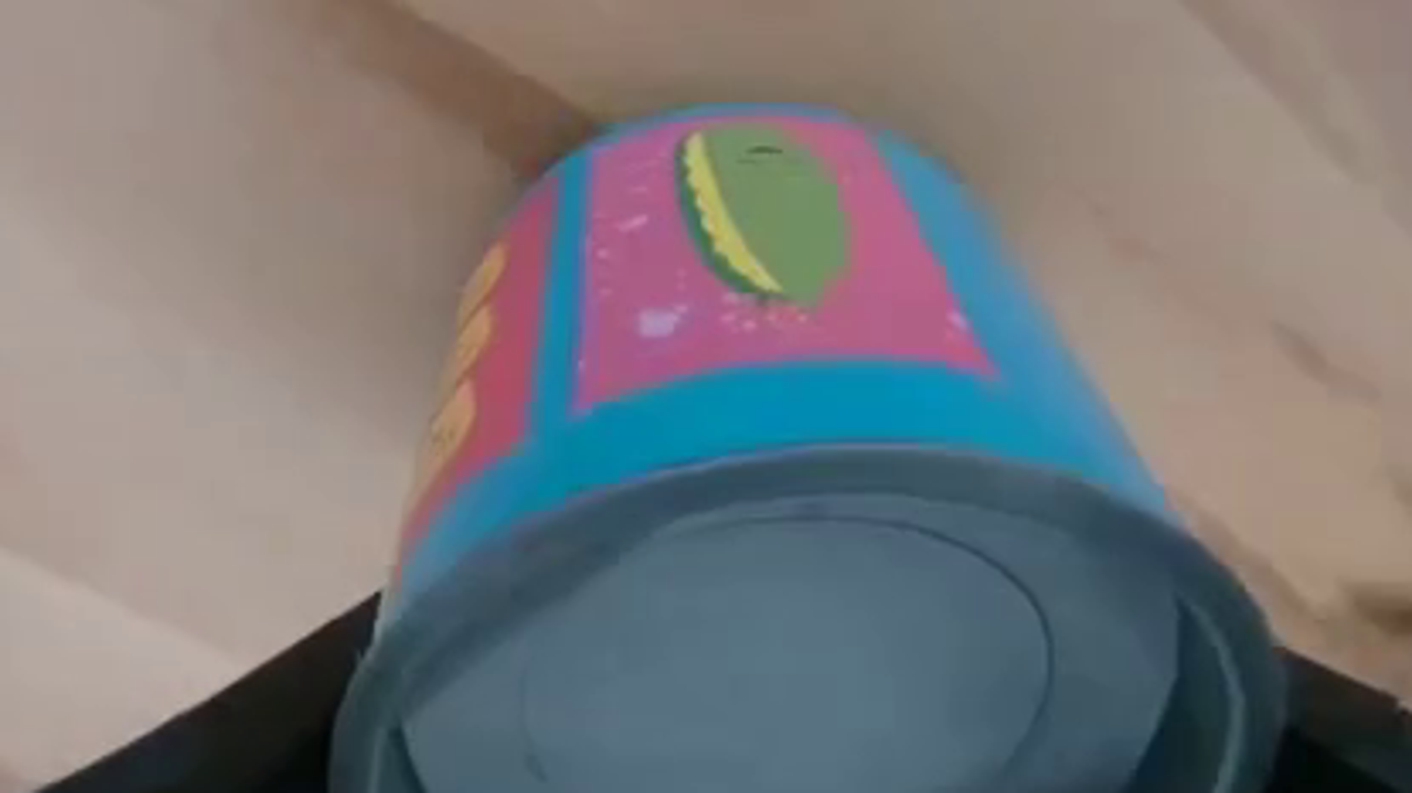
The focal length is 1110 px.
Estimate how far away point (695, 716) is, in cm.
8.2
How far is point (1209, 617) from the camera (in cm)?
6.8
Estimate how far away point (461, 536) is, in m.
0.067
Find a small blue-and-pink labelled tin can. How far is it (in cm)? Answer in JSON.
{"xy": [804, 740], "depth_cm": 8.4}
